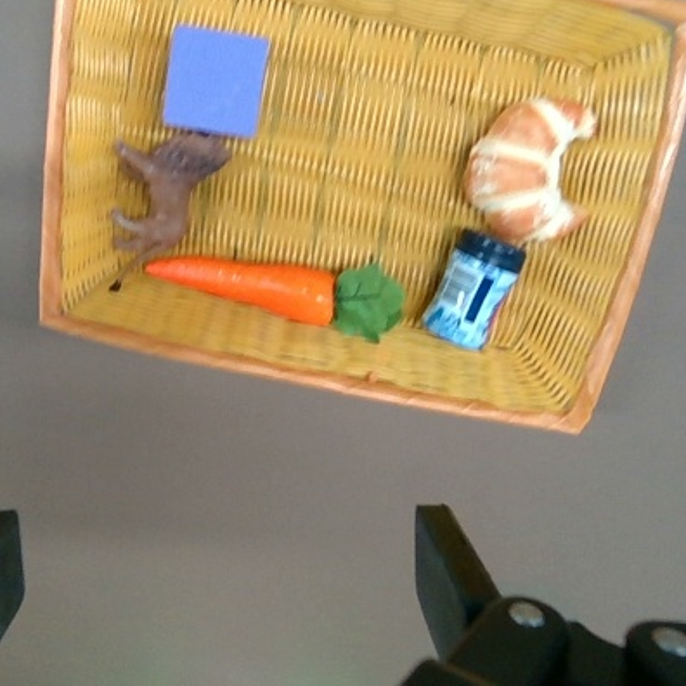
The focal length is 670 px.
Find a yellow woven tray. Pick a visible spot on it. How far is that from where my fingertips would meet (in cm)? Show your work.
Where the fingertips would meet: pixel (221, 517), depth ≈ 16.4 cm
Yellow woven tray: pixel (406, 44), depth ≈ 46.2 cm
Ahead = object depth − fingertip depth = 46.2 − 16.4 = 29.8 cm
Right of the fingertips ≈ 10.8 cm
Down from the fingertips ≈ -21.8 cm
Distance = √(ahead² + right² + down²) = √(29.8² + 10.8² + (-21.8)²) = 38.5 cm
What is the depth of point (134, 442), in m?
0.546
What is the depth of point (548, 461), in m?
0.531
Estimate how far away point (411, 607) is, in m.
0.569
